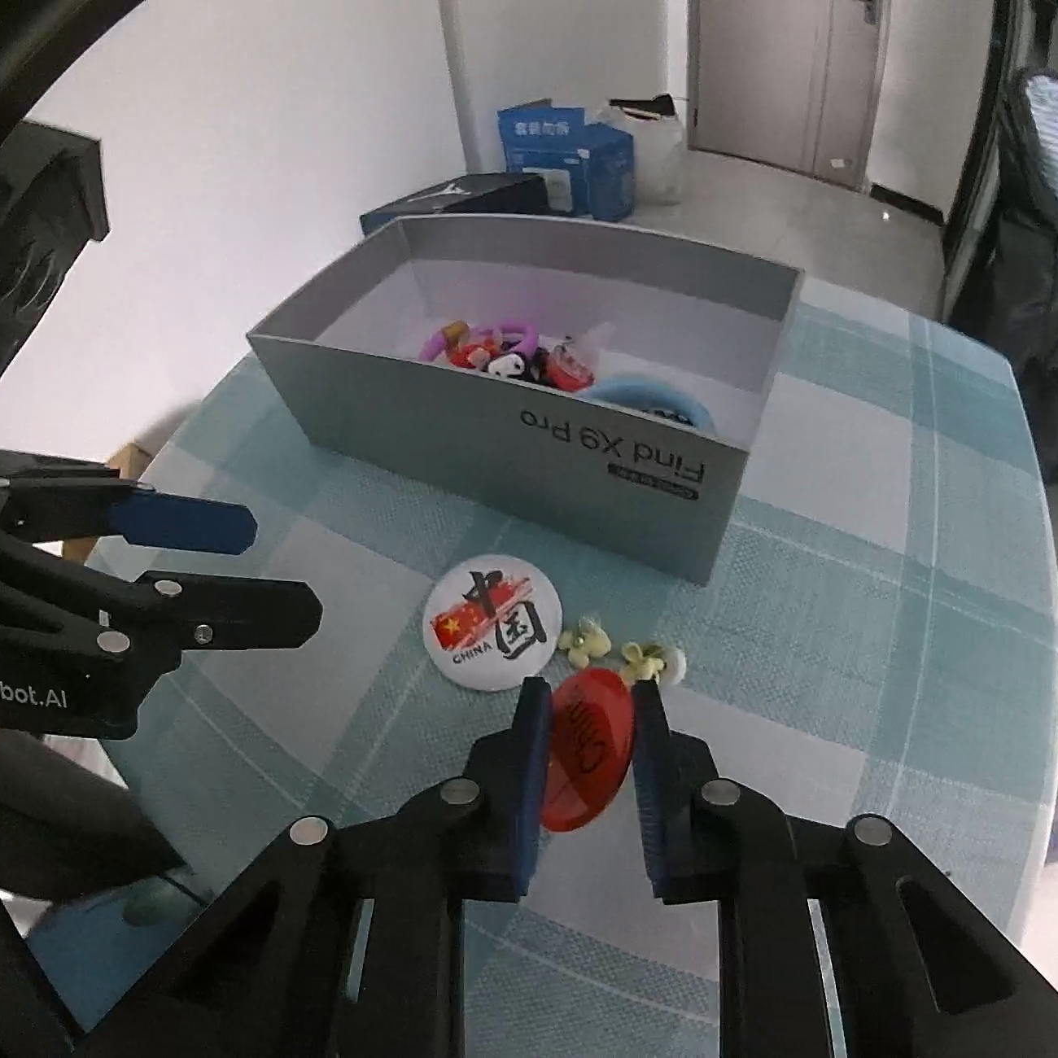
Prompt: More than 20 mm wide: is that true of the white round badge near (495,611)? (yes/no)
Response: yes

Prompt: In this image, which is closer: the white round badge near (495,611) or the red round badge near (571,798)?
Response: red round badge

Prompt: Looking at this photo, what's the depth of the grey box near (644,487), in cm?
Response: 12

